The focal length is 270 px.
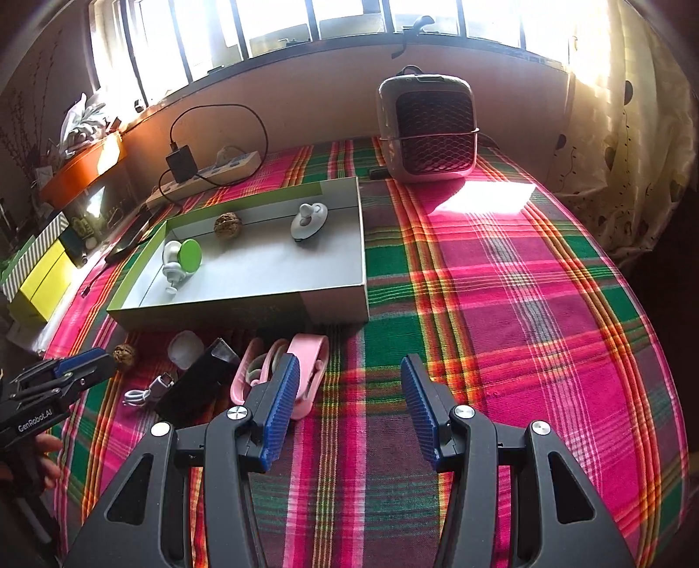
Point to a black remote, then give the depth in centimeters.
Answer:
[196, 385], 13.4 centimeters

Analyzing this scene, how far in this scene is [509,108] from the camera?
377 millimetres

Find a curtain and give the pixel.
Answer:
(633,153)

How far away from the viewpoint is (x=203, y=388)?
0.445 ft

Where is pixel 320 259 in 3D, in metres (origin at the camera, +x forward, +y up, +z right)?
(0.223, 0.028, -0.023)

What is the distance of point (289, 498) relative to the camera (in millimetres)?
106

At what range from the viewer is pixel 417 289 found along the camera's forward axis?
0.186 m

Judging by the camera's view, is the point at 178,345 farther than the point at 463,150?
No

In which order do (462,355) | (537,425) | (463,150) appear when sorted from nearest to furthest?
(537,425) → (462,355) → (463,150)

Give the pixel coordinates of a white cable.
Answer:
(144, 393)

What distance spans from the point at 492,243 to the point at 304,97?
43.7 centimetres

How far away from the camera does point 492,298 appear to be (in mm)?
171

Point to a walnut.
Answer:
(227, 225)

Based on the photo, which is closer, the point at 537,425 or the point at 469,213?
the point at 537,425

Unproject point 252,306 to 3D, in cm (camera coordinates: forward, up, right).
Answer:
(16.3, -0.9, -6.0)

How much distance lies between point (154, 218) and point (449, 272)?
481 millimetres

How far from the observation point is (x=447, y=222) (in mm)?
237

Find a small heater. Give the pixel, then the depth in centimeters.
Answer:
[430, 130], 24.1 centimeters

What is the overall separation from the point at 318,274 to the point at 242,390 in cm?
10.8

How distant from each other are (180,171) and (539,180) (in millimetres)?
784

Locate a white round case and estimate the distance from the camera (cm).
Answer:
(186, 347), 15.9 cm

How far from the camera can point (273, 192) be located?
255 mm

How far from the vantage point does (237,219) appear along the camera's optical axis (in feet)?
0.845
